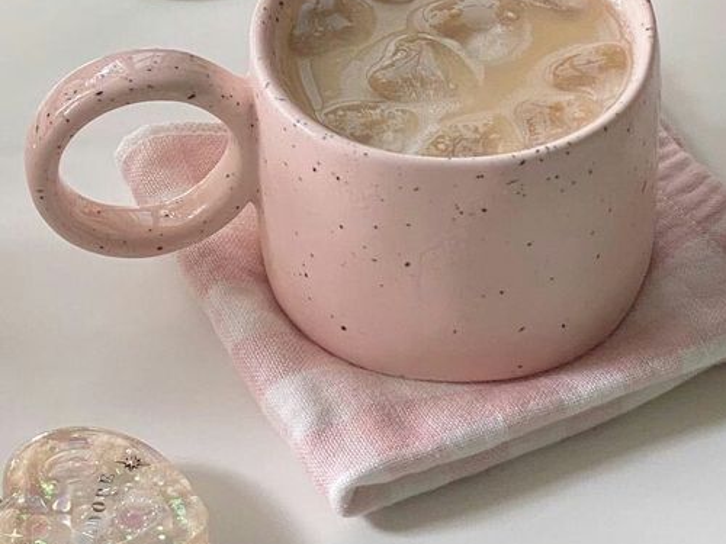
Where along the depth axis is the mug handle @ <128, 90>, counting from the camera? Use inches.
Depth: 21.8 inches.
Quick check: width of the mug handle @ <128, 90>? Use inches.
Something like 2.0 inches.
